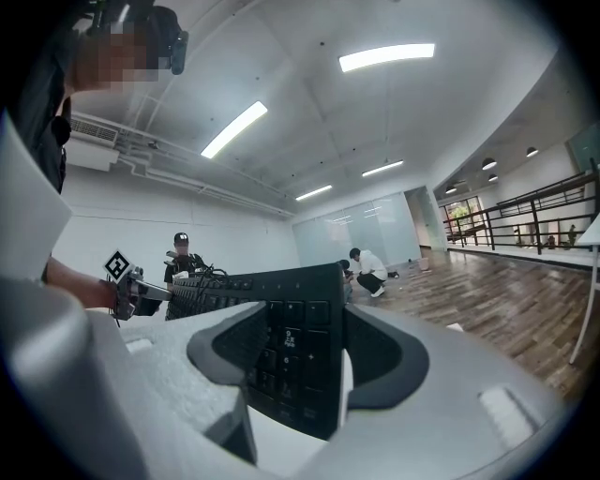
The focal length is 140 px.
Give the depth of the spot at pixel (432, 252) relative to the camera. (in m)
3.52

Checking: how far is the spot at pixel (320, 222) from my camera right now in m?
4.64

In this picture, how far from the camera is the spot at pixel (322, 226) in m?
4.61

In this photo, does the spot at pixel (196, 240) lie less than 1.7 m from the point the shot was taken from?
No

